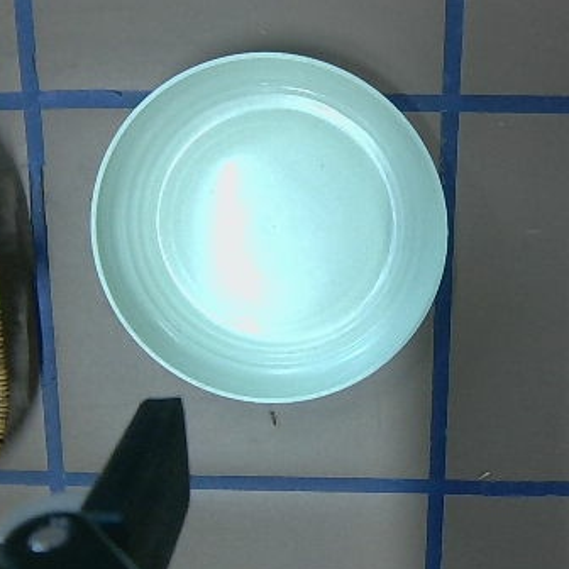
The TCP must translate sideways to align with the plate at (x=268, y=226), by 7.4 centimeters left.
From the lens, the plate at (x=268, y=226) is about 45.4 centimeters away.
